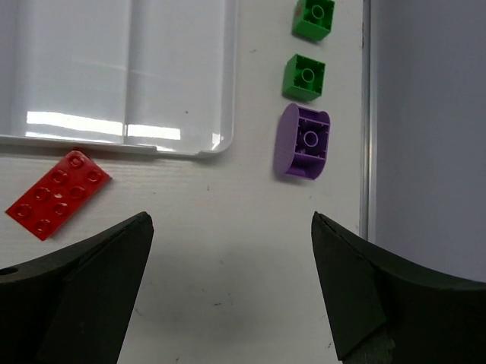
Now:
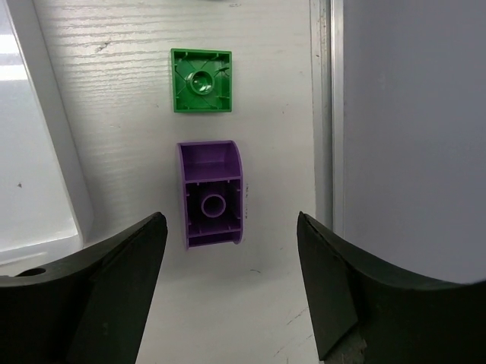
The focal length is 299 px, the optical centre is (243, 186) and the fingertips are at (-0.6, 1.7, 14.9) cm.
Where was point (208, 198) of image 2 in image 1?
[308, 133]
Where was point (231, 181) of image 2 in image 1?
[324, 125]
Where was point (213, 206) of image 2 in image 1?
[310, 140]
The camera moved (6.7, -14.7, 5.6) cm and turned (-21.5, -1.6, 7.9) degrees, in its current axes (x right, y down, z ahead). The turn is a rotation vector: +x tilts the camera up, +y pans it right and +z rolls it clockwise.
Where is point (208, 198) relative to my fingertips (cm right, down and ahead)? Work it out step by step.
Same point in image 1: (308, 133)
Lens distortion: small
With the camera's turn undone = (308, 133) rotated by (21.5, 1.6, -7.9) degrees = (310, -9)
Shift in y = -9 − 198 = -207 px
Pixels from centre = -9 − 186 = -195 px
Depth = (focal length × move down − pixels from centre × move ahead) ÷ shift = (299 × (-14.7) − (-195) × 5.6) ÷ (-207) = (-4395.3 − (-1092)) ÷ (-207) = -3303.3 ÷ (-207) = 16.0 cm
Right of the camera = (x − centre x) × depth ÷ focal length = (208 − 243) × 16.0 ÷ 299 = -1.9 cm
Down from the camera = (y − centre y) × depth ÷ focal length = (198 − 186) × 16.0 ÷ 299 = 0.6 cm
Offset = (right, down, depth) − fingertips = (-1.9, 0.6, 16.0) − (-0.6, 1.7, 14.9) = (-1.3, -1.1, 1.1) cm
Between the fingers? maybe
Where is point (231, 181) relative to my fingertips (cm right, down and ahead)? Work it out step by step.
Same point in image 1: (324, 125)
Lens distortion: small
With the camera's turn undone = (324, 125) rotated by (21.5, 1.6, -7.9) degrees = (329, -24)
Shift in y = -24 − 181 = -205 px
Pixels from centre = -24 − 186 = -210 px
Depth = (focal length × move down − pixels from centre × move ahead) ÷ shift = (299 × (-14.7) − (-210) × 5.6) ÷ (-205) = (-4395.3 − (-1176)) ÷ (-205) = -3219.3 ÷ (-205) = 15.7 cm
Right of the camera = (x − centre x) × depth ÷ focal length = (231 − 243) × 15.7 ÷ 299 = -0.6 cm
Down from the camera = (y − centre y) × depth ÷ focal length = (181 − 186) × 15.7 ÷ 299 = -0.3 cm
Offset = (right, down, depth) − fingertips = (-0.6, -0.3, 15.7) − (-0.6, 1.7, 14.9) = (0.0, -2.0, 0.8) cm
Between the fingers? no
